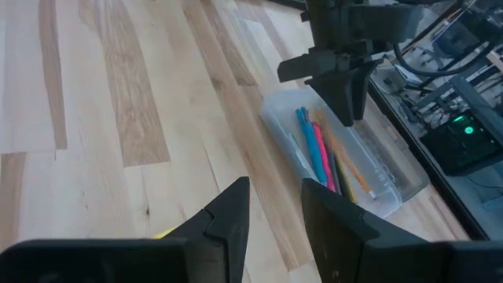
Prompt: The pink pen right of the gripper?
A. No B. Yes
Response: B

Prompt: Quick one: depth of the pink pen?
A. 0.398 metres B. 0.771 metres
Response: A

